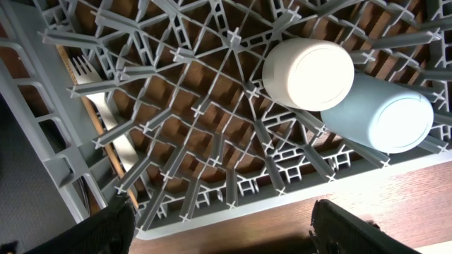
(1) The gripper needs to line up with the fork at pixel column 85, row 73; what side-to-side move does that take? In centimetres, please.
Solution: left: 17.4 centimetres
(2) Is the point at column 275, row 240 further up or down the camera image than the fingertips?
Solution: down
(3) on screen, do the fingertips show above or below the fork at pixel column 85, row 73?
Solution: below
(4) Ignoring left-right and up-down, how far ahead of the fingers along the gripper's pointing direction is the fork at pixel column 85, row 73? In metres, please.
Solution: 0.212 metres
